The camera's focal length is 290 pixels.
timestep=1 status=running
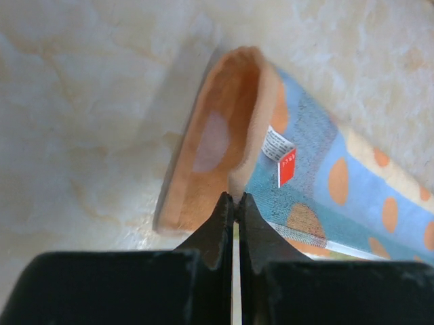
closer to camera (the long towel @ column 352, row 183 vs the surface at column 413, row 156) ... The long towel @ column 352, row 183.
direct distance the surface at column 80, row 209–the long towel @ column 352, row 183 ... 23.2 centimeters.
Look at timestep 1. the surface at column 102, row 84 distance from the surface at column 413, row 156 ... 38.3 centimeters.
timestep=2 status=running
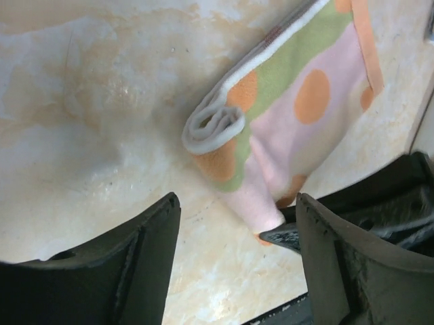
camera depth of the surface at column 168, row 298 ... 22.7 centimeters.
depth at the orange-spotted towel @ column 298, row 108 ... 23.8 centimeters.
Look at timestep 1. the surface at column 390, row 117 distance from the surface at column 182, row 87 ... 25.9 centimeters.
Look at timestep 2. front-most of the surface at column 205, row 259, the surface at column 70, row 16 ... The surface at column 70, row 16.
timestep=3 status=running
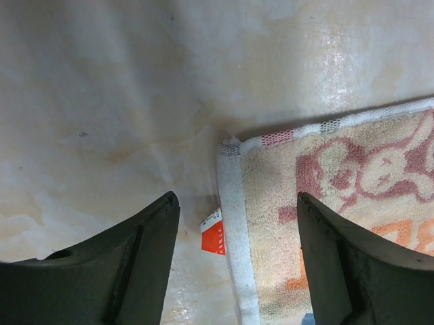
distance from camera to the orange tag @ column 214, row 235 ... 17.2 centimeters.
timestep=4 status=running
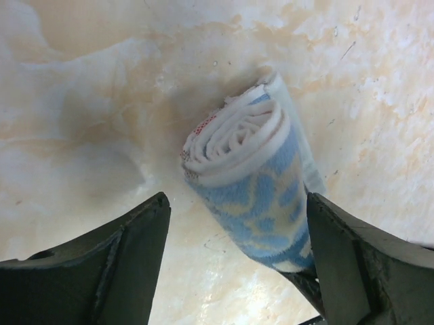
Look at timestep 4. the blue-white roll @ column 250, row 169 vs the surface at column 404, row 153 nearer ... The blue-white roll @ column 250, row 169.
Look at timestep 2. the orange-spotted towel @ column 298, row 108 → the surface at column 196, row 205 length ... 11.4 centimeters.
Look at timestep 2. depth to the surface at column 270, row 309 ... 35.4 centimeters.
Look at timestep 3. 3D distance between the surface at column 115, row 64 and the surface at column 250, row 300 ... 17.6 centimeters.
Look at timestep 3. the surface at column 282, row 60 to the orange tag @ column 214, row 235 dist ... 10.3 centimeters.
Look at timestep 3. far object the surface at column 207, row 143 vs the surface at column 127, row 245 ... The surface at column 207, row 143.
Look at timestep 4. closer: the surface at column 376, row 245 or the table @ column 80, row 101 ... The surface at column 376, row 245.
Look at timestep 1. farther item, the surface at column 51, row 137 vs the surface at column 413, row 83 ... The surface at column 413, row 83.
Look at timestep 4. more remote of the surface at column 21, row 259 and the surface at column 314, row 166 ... The surface at column 314, row 166.
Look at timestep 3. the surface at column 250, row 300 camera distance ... 20.9 centimeters.
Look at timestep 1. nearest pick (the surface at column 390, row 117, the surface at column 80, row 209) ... The surface at column 80, row 209.
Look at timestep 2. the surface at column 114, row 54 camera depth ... 14.4 centimeters.
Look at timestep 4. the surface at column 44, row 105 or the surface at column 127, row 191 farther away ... The surface at column 127, row 191.
